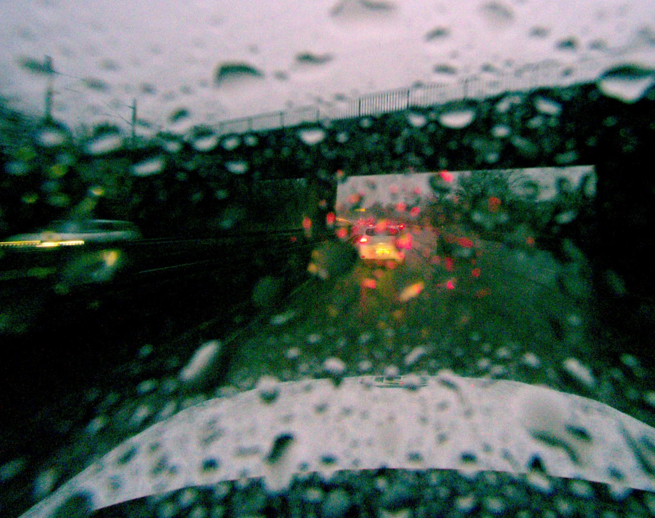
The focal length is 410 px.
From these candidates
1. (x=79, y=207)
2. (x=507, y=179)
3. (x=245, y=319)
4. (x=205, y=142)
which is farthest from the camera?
(x=507, y=179)

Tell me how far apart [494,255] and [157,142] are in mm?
23852

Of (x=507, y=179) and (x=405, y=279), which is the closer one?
(x=405, y=279)

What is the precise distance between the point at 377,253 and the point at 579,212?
18.4m

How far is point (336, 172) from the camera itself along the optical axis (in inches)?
1097

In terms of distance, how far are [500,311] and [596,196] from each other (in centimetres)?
1733

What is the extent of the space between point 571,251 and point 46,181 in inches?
1312

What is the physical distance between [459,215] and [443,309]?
12.5m

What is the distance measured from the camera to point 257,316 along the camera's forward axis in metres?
7.13

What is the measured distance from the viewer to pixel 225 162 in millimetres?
26941

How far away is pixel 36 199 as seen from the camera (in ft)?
94.4

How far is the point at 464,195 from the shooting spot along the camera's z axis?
18286 millimetres

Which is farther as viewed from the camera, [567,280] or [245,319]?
[567,280]

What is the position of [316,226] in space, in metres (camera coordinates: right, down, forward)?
(-0.49, -1.90, 23.79)

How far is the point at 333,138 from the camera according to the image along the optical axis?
68.0 feet

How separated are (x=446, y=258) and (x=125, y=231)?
14.0 m

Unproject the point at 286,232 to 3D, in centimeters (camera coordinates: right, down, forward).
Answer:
(-191, -133, 2101)

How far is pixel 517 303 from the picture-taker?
23.8ft

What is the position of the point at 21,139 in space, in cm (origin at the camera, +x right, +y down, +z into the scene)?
(-1810, -722, 2702)

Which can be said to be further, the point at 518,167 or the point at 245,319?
the point at 518,167

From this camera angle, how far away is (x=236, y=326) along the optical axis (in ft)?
20.7

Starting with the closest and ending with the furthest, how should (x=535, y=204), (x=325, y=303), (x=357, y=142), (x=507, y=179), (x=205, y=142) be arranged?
1. (x=325, y=303)
2. (x=357, y=142)
3. (x=205, y=142)
4. (x=535, y=204)
5. (x=507, y=179)

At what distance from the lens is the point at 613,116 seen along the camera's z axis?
12131mm
